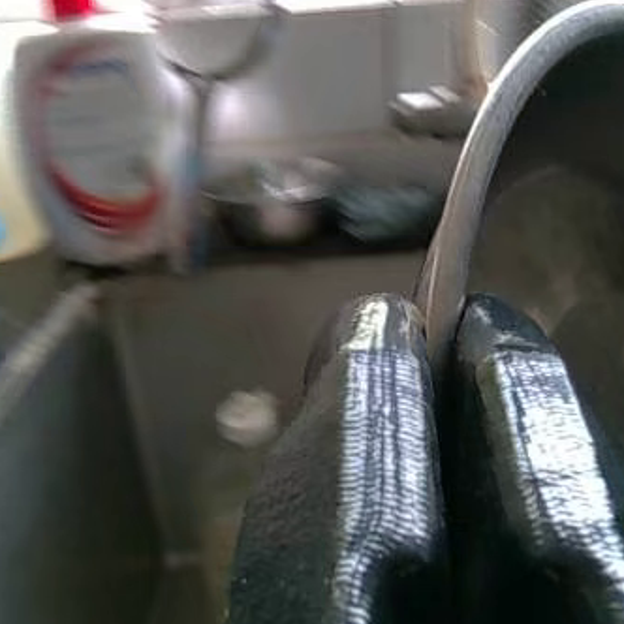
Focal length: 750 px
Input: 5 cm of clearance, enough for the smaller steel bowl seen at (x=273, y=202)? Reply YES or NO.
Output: NO
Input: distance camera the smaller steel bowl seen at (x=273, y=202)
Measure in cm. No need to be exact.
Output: I'd estimate 44 cm.
